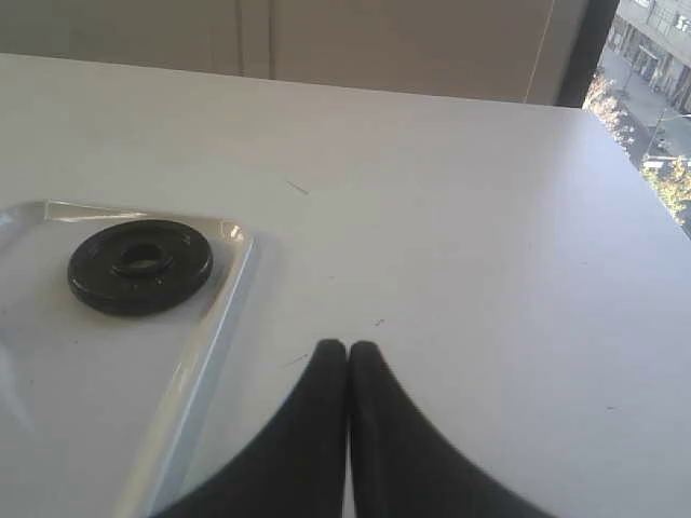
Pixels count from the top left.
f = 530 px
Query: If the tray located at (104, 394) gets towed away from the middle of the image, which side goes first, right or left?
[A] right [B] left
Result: [B]
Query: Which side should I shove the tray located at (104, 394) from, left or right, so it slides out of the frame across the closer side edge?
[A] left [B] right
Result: [B]
